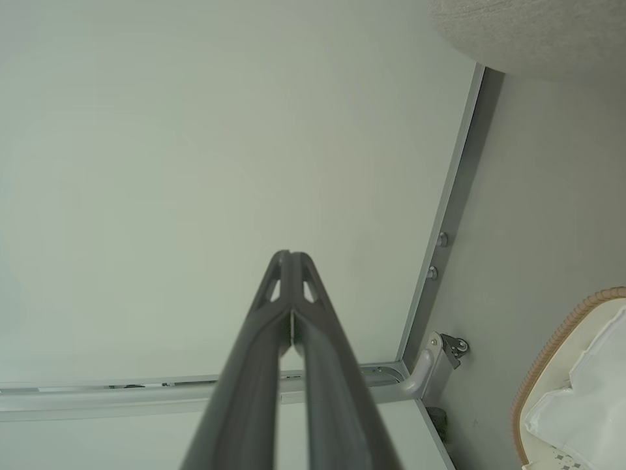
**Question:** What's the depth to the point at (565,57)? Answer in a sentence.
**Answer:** Seen from the camera, the point at (565,57) lies at a depth of 22.5 cm.

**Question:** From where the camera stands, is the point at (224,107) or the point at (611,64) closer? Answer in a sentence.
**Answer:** Of the point at (224,107) and the point at (611,64), nearest the camera position is the point at (611,64).

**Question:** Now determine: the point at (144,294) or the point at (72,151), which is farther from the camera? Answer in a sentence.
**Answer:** Seen from the camera, of the point at (144,294) and the point at (72,151) the further one is the point at (144,294).

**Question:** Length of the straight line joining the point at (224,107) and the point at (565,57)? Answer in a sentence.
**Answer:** The actual distance between the point at (224,107) and the point at (565,57) is close to 49.8 cm.

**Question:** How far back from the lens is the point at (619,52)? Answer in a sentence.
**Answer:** The point at (619,52) has a depth from the camera of 18.6 cm.

